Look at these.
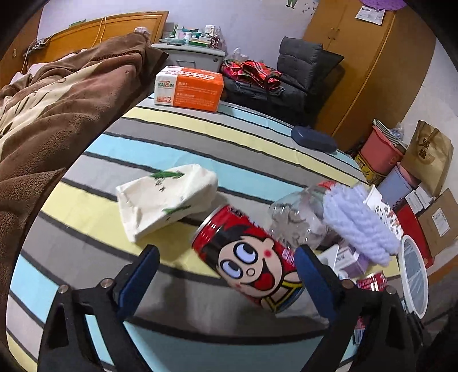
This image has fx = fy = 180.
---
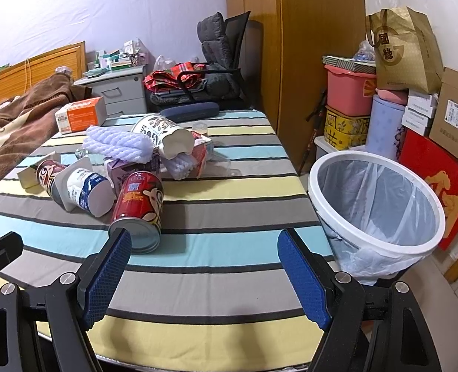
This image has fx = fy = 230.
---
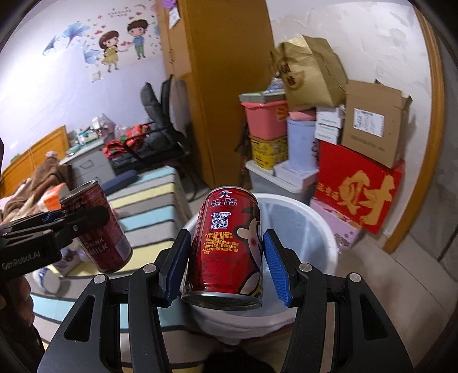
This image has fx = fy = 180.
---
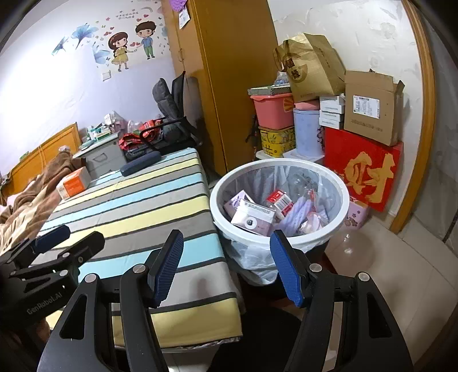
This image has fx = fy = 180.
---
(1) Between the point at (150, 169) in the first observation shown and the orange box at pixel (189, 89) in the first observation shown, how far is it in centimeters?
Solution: 18.5 centimetres
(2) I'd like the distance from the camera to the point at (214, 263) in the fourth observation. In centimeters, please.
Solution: 20.1 centimetres
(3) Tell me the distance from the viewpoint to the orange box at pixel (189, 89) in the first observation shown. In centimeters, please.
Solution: 27.2 centimetres
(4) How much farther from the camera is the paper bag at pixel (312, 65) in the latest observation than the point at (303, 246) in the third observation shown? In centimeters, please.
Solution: 24.2 centimetres
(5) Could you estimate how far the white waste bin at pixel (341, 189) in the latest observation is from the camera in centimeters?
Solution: 24.7 centimetres
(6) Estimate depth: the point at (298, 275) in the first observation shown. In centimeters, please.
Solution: 10.0 centimetres
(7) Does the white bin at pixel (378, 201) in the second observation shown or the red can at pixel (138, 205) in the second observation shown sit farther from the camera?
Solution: The white bin
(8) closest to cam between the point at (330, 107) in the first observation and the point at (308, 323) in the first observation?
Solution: The point at (308, 323) in the first observation
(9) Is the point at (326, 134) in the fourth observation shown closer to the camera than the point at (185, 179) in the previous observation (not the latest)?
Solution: Yes
